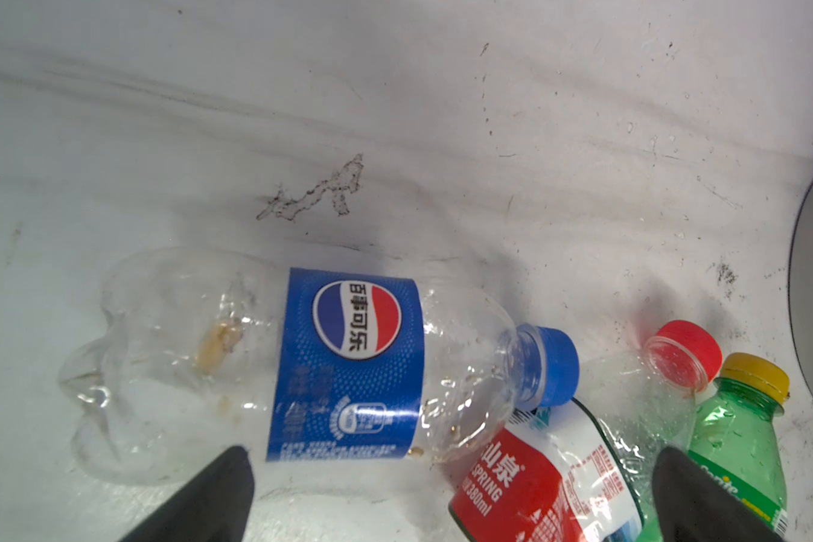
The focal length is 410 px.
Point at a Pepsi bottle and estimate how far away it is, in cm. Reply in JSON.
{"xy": [327, 367], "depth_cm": 11.5}
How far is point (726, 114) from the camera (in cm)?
26.6
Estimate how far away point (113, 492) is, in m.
0.14
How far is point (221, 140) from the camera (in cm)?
15.6
